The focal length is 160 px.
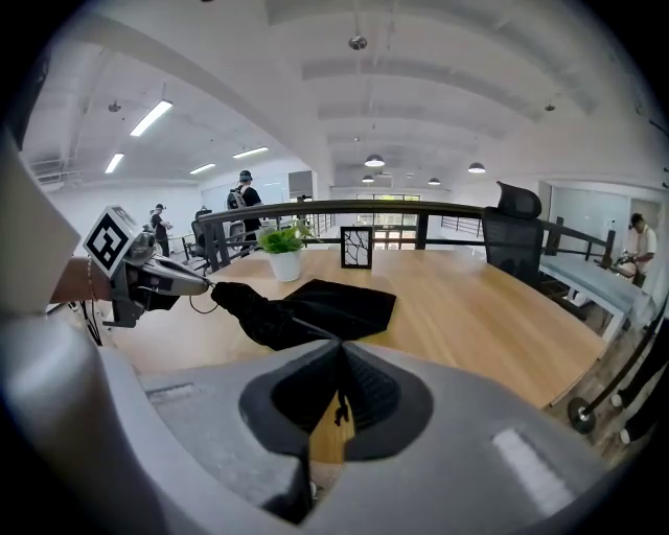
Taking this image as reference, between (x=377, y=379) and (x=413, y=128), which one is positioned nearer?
(x=377, y=379)

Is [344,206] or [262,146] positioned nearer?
[344,206]

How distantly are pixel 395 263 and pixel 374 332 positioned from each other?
1.308ft

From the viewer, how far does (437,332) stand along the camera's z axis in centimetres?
24.9

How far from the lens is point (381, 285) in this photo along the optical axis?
43.7 centimetres

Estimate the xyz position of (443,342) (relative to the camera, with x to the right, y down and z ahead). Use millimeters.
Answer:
(182, 136, 226)

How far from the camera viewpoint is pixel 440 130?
312.7 cm

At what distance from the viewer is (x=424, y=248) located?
89.4cm

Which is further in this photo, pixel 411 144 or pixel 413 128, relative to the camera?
pixel 411 144

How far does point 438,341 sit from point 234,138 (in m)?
5.596

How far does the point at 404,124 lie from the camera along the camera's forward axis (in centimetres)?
323.3

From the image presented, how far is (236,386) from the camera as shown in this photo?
0.047 metres

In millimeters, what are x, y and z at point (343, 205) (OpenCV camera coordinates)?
(31, -320, 840)

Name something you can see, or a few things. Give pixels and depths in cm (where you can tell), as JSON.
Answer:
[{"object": "bunched bag", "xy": [271, 313], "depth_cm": 18.1}, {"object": "cord", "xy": [340, 409]}]

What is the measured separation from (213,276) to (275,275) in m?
0.293

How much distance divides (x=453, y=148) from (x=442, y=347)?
6342mm

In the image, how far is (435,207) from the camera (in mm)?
790

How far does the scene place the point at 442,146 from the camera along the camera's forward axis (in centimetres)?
381.8
